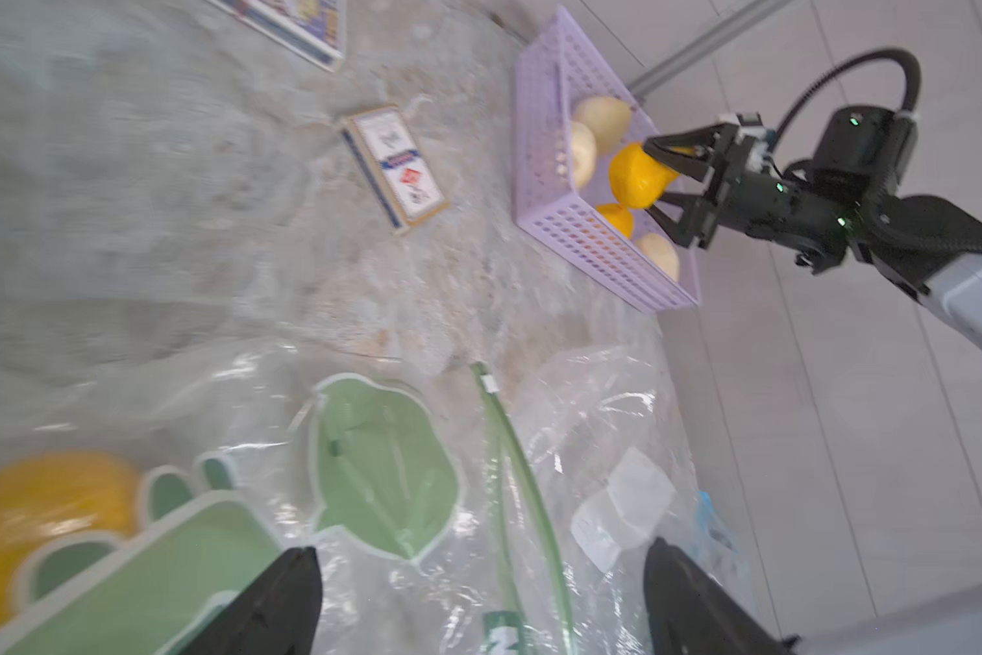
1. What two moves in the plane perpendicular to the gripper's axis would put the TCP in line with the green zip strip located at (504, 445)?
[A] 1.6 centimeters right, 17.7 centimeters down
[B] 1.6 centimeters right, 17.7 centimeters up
A
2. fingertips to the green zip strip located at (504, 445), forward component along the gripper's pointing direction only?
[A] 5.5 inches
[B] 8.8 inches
B
